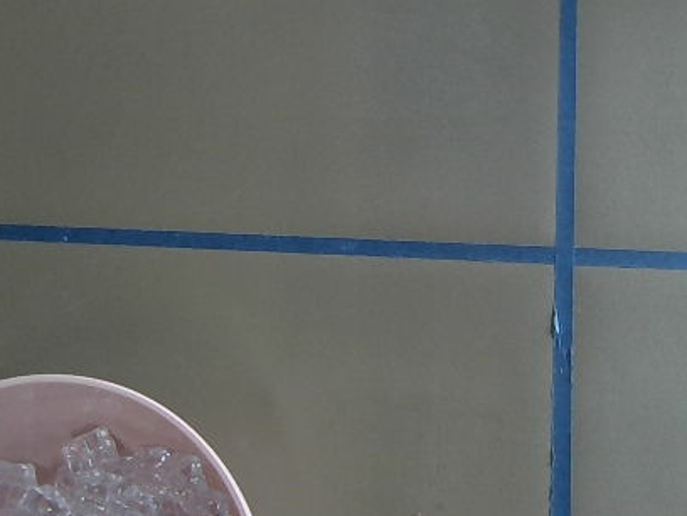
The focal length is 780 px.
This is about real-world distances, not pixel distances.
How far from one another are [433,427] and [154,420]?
14.7cm

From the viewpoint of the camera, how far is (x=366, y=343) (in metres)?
0.429

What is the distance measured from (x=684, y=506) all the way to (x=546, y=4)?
0.978 ft

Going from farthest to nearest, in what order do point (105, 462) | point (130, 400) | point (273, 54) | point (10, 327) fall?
point (273, 54), point (10, 327), point (105, 462), point (130, 400)

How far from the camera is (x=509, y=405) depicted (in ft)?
1.349

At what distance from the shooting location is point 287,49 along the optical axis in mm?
486

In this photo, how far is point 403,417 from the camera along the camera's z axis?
416 mm

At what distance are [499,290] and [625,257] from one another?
7.2cm

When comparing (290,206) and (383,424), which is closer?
(383,424)

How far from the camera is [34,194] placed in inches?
18.80

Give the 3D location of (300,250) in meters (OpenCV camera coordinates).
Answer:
(-0.025, -0.004, 0.449)

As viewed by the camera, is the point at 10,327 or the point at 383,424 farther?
the point at 10,327

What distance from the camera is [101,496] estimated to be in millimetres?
382

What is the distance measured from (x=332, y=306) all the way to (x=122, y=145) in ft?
0.540

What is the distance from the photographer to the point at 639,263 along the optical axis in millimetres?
425

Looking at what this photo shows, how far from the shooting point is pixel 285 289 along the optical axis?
1.455 ft

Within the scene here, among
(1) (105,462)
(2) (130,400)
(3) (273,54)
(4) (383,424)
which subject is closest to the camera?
(2) (130,400)

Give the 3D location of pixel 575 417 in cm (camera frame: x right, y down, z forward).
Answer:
(12.3, 8.4, 40.6)

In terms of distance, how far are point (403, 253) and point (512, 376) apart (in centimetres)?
9.2

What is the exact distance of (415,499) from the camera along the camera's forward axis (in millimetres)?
403

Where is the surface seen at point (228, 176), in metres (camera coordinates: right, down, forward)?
(-0.068, -0.048, 0.467)

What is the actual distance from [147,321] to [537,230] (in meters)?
0.228
